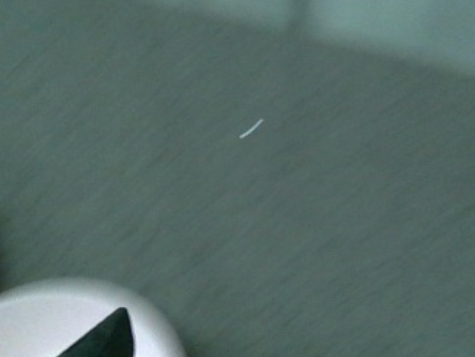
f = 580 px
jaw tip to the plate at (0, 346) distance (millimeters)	222
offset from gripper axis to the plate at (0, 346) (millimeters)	145 to the left, 122 down
